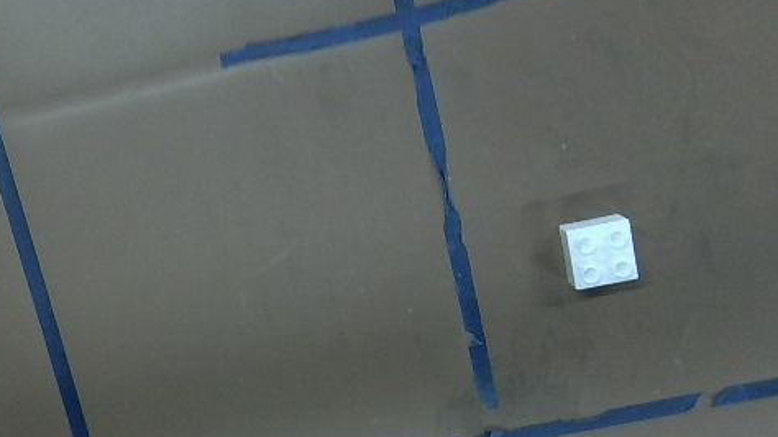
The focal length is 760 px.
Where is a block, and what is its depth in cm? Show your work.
Position in the image: (596, 243)
Endpoints: (565, 258), (632, 246)
Span in pixels = √((632 − 565)² + (258 − 246)²) = 68 px
True span ≈ 3.3 cm
Depth = focal length × true span ÷ span in pixels = 760 × 3.3 ÷ 68 = 36.9 cm
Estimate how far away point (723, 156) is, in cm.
39.6
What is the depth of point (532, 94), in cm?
39.9
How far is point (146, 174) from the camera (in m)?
0.43
